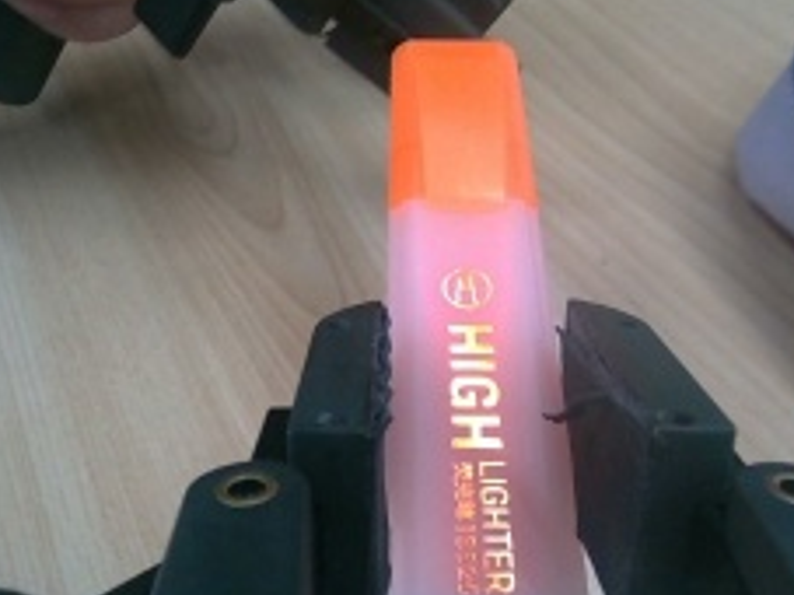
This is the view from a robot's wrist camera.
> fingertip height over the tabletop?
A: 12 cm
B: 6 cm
B
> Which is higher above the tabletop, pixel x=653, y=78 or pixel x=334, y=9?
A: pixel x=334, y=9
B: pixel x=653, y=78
A
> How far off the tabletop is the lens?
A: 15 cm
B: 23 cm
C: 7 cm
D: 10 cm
A
